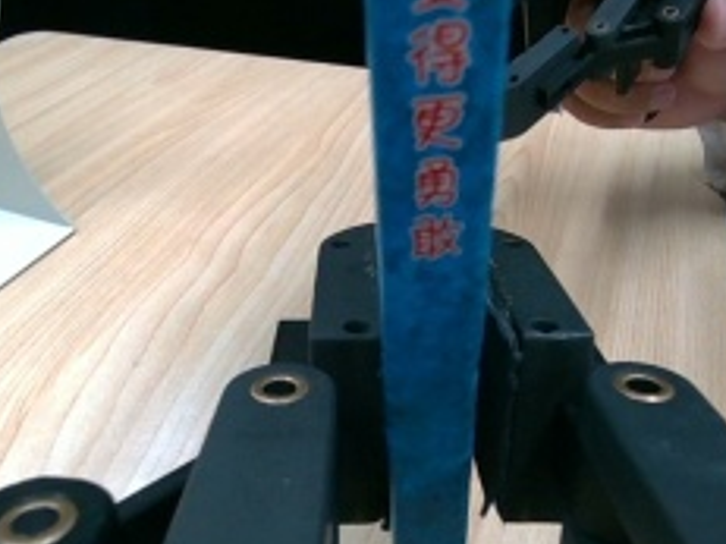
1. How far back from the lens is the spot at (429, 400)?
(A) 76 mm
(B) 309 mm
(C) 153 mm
A
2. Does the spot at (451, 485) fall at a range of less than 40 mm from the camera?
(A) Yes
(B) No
B
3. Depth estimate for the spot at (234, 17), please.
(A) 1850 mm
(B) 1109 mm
B
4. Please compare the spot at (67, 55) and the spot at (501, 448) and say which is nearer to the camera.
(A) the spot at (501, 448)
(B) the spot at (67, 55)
A
